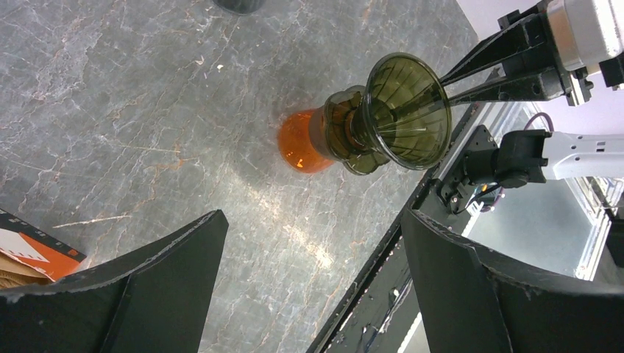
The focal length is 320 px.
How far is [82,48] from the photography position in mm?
339

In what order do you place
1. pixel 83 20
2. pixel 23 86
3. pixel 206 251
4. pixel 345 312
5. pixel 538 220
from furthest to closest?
pixel 538 220
pixel 345 312
pixel 83 20
pixel 23 86
pixel 206 251

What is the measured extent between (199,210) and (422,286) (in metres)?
0.32

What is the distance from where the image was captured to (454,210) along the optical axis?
0.59 meters

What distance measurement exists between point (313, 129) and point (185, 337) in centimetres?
25.9

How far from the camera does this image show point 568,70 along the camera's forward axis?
20.7cm

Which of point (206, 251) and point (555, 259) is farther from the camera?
point (555, 259)

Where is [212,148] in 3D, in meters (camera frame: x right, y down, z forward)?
(-0.131, -0.035, 0.398)

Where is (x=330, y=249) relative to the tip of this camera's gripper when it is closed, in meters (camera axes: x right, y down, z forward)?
(0.021, 0.088, 0.319)

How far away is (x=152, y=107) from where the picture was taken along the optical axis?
1.210 ft

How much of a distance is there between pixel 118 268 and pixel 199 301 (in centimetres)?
4.1

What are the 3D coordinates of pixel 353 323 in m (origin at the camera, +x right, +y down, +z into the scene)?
(0.055, 0.220, 0.477)

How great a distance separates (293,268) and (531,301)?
1.307 feet

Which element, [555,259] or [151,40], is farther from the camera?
[555,259]

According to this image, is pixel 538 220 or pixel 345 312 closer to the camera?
pixel 345 312

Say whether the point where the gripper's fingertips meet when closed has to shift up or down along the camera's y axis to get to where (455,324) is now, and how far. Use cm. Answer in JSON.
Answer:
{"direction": "down", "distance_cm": 2.5}

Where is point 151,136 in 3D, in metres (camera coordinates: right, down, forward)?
(-0.191, -0.047, 0.366)

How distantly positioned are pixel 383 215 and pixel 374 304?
0.14 meters

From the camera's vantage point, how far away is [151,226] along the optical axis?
1.177ft

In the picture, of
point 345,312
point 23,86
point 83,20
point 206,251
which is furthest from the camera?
point 345,312

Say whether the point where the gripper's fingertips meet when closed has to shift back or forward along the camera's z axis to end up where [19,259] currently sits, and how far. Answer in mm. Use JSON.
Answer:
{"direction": "forward", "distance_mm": 65}

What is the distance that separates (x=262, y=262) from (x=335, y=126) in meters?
0.22

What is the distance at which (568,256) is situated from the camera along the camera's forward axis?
2.584 ft

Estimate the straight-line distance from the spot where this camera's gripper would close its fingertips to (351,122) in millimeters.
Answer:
166

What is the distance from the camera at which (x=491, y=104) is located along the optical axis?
680mm

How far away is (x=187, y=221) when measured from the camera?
0.38m

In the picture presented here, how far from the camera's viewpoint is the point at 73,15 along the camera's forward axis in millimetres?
338
